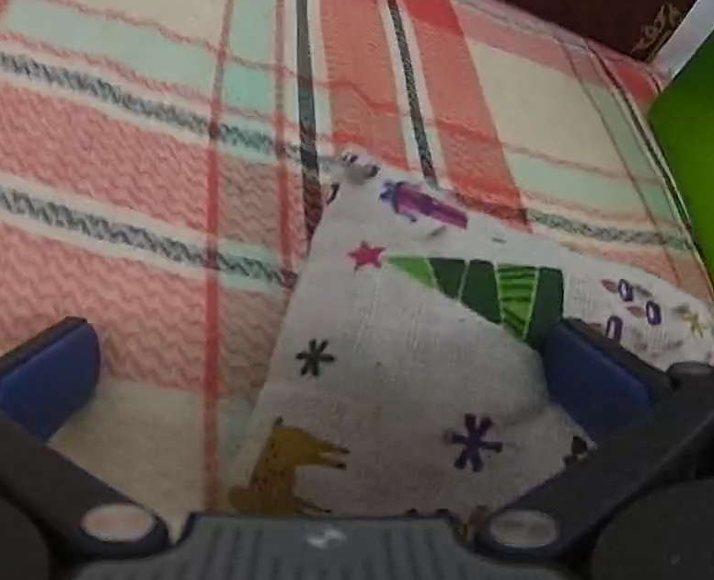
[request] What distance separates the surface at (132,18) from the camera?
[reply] 210 millimetres.
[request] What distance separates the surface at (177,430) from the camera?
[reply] 143 millimetres.
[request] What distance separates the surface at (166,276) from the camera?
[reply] 163 millimetres.
